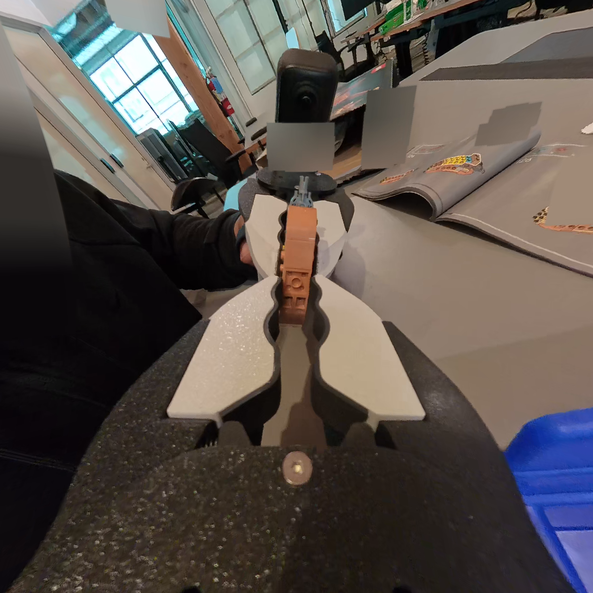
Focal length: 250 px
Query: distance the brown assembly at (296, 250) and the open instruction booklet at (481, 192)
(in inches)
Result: 9.3
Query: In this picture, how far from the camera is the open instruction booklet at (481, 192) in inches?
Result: 9.8
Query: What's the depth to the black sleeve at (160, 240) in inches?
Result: 14.4
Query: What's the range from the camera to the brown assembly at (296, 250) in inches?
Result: 5.0
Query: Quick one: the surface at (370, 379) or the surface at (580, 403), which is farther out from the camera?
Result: surface at (580, 403)
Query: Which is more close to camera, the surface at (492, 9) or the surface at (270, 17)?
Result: surface at (492, 9)
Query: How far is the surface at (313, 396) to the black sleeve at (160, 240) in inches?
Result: 14.6
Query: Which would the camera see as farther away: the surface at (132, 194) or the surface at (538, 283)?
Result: surface at (132, 194)
